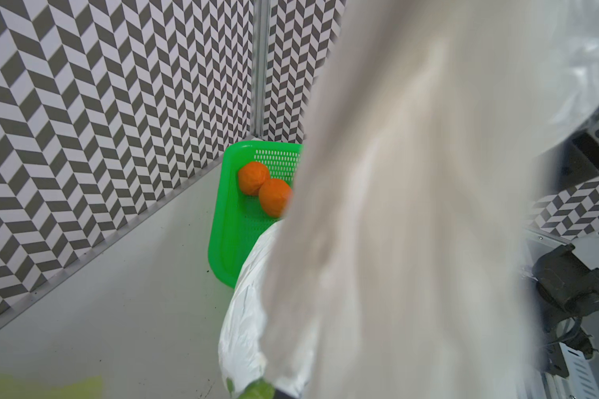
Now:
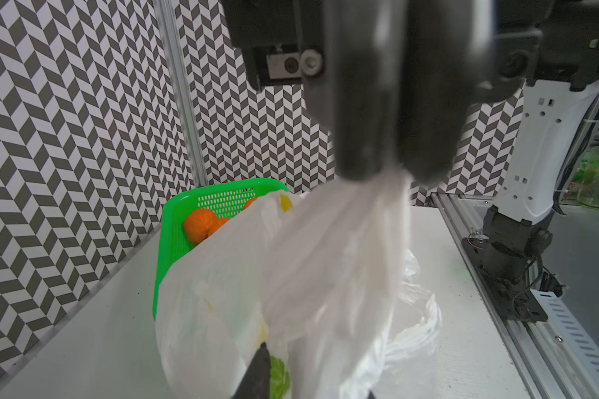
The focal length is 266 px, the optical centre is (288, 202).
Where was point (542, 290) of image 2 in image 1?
[572, 347]
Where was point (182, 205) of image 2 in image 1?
[240, 154]
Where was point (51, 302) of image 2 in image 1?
[118, 210]
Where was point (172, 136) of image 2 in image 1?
[241, 78]
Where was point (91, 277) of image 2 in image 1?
[150, 196]
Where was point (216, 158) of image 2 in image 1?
[277, 111]
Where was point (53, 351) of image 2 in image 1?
[114, 251]
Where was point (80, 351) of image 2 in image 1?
[135, 259]
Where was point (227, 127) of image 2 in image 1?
[296, 83]
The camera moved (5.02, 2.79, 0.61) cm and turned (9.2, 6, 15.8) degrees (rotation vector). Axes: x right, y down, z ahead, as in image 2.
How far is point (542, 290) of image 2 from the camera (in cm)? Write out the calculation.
Match in image 1: (572, 347)
Lens distortion: small, but non-square pixels can throw off triangulation
Depth by eye ≈ 46.3 cm
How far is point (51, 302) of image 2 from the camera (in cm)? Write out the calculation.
Match in image 1: (118, 210)
Lens distortion: small, but non-square pixels can throw off triangulation
Depth by eye ≈ 43.1 cm
